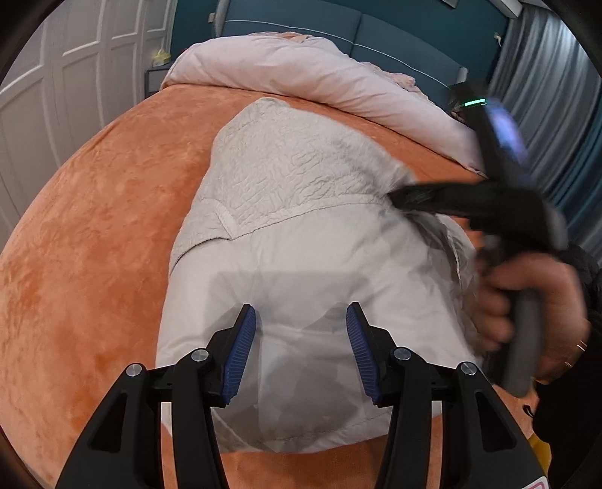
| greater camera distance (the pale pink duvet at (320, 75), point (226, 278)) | pale pink duvet at (320, 75) |
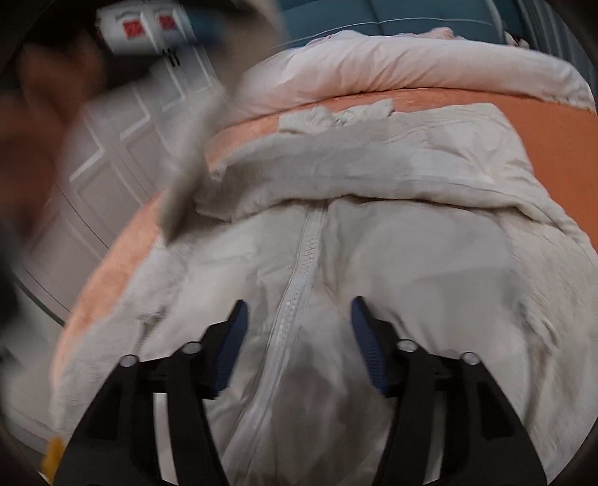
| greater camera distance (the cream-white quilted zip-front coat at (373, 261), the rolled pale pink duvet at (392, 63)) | rolled pale pink duvet |
